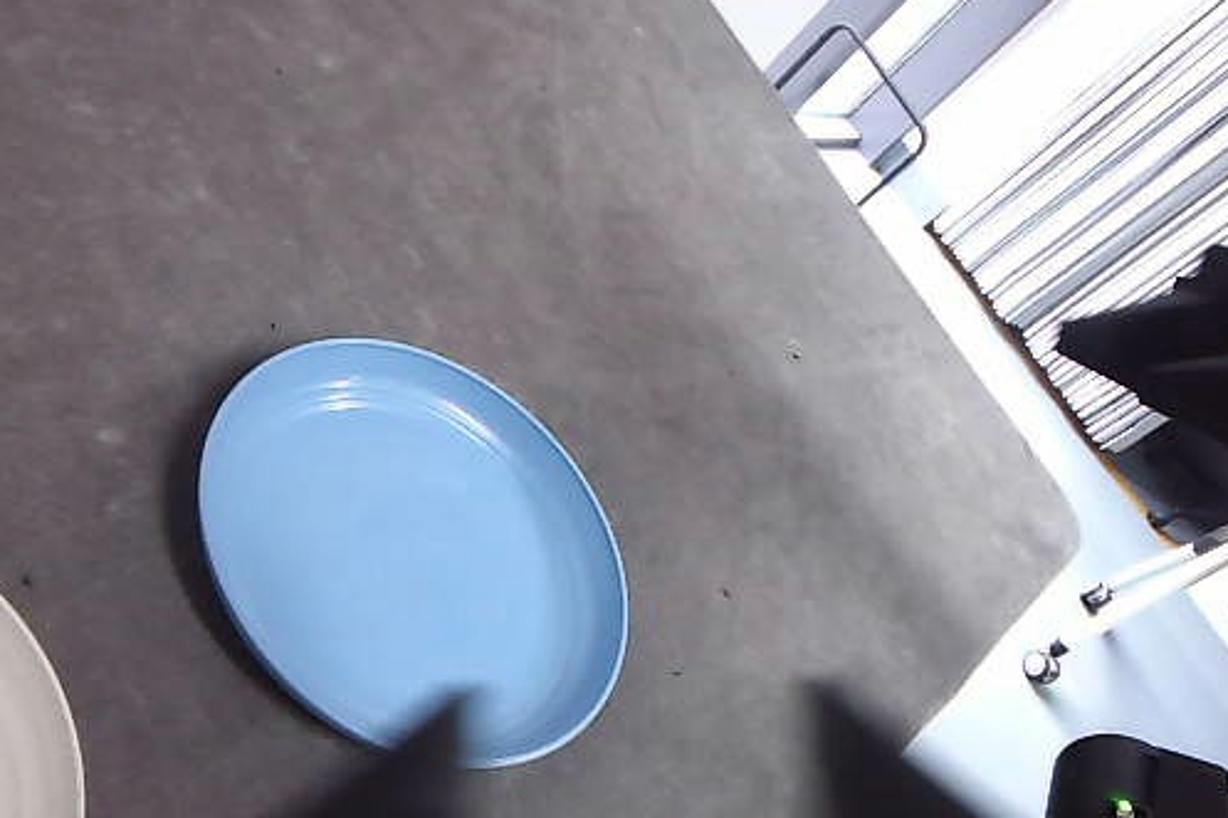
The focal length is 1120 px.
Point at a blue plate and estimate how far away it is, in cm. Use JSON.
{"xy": [408, 539], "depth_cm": 48.1}
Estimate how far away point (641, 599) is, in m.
0.57
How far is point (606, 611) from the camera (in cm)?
51.7
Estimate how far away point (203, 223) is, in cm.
51.5
